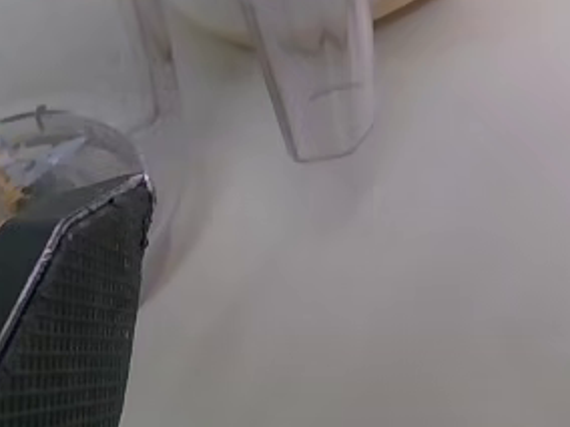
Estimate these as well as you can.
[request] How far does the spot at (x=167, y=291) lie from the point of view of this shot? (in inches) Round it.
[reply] around 9 inches
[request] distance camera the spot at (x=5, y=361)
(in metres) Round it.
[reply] around 0.06 metres
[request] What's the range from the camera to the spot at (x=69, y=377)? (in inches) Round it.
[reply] around 3 inches
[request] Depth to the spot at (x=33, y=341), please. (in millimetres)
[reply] around 68 millimetres
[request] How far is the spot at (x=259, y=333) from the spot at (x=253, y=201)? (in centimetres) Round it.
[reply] around 4 centimetres
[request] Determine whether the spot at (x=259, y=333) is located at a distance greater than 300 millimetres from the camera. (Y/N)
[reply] N
